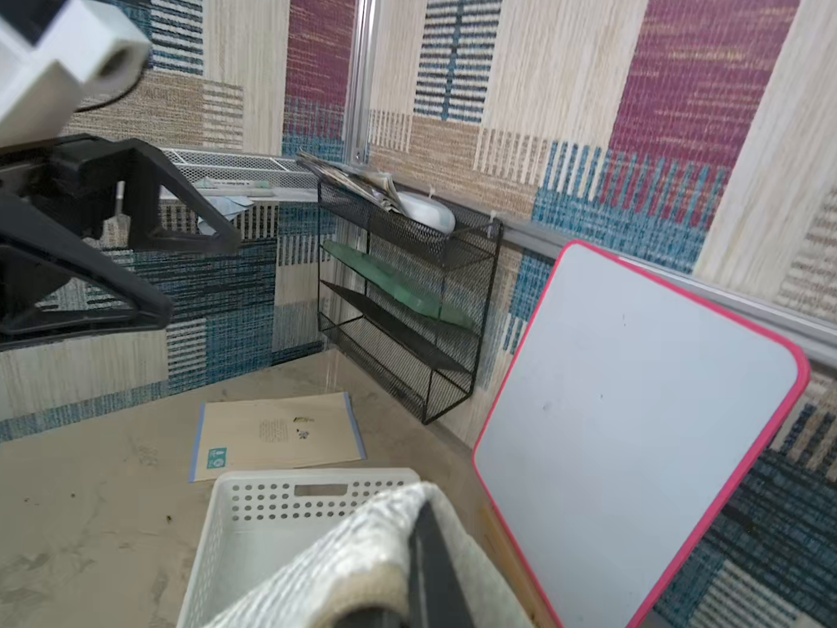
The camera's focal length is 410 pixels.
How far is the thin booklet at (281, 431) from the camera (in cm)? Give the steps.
Actual span ≈ 25.7 cm
Endpoints: (197, 443), (354, 422)
Span in the image = √((354 − 197)² + (443 − 422)²) = 158 px
Depth = focal length × actual span ÷ span in the image = 410 × 25.7 ÷ 158 = 66.7 cm
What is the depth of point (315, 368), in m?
0.885
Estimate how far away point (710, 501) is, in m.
0.333
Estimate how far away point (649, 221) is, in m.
0.490
